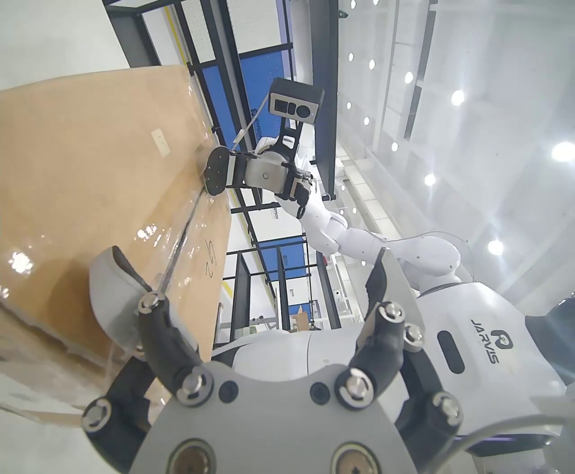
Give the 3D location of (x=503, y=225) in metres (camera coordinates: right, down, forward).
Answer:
(3.211, -0.217, 2.804)

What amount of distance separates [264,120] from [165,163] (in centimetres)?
296.0

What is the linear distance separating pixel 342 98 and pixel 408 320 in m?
6.176

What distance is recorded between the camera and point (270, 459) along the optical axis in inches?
1.83

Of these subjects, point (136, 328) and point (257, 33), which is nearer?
point (136, 328)

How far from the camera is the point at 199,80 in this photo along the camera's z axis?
237.3 centimetres

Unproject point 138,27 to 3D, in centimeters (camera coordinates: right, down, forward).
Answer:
(-52.3, -82.0, 74.8)

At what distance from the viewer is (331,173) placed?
2.987 ft

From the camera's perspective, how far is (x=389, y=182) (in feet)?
14.786

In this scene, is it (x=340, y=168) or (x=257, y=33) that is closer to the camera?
(x=257, y=33)

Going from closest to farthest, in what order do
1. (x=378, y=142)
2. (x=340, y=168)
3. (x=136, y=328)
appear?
(x=136, y=328) < (x=378, y=142) < (x=340, y=168)

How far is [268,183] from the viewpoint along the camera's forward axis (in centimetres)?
29.9

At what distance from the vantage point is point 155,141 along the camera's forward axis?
0.542 feet

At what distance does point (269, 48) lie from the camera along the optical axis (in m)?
2.235

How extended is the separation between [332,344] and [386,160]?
509.2cm

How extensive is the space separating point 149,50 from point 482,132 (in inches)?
157.67

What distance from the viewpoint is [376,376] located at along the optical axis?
61mm

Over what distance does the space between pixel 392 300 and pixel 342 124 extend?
6143 mm

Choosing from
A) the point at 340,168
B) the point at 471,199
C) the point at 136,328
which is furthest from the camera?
the point at 340,168

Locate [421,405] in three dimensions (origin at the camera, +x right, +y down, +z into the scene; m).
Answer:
(0.045, 0.051, 0.062)

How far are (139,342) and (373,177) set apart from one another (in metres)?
5.395

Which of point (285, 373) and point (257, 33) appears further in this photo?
point (257, 33)

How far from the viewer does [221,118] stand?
2.656 m
